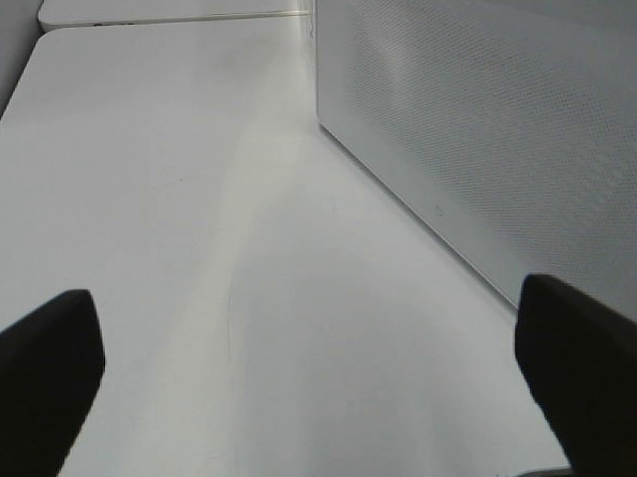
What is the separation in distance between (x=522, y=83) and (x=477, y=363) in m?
0.193

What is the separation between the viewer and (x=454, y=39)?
0.329m

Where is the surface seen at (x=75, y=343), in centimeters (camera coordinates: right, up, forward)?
(-5.0, -2.1, 11.0)

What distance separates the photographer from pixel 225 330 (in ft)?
1.315

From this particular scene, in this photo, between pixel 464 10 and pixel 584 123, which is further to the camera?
pixel 464 10

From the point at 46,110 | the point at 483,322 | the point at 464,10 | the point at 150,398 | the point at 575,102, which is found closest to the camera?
the point at 575,102

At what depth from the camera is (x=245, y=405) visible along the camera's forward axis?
0.365 metres

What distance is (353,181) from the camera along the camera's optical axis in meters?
0.493

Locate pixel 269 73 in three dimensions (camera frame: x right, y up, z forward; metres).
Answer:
(-0.057, 0.192, 0.606)

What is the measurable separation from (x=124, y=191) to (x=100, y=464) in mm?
244

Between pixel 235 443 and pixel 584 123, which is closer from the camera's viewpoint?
pixel 584 123

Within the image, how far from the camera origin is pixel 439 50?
0.345 metres

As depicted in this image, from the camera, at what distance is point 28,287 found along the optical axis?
1.409ft

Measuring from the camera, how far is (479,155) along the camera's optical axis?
1.170 feet

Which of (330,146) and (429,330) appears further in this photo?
(330,146)

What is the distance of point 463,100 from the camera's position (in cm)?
34.6

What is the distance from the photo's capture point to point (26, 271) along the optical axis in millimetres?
439

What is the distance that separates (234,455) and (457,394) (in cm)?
15.2

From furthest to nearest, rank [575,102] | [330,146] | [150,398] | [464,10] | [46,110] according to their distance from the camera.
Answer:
[46,110], [330,146], [150,398], [464,10], [575,102]

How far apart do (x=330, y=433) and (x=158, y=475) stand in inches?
4.36

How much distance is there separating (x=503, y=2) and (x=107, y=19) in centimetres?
57.7

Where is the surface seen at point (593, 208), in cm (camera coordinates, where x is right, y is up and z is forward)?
(15.2, 1.7, 29.6)

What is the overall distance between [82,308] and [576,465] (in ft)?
0.340
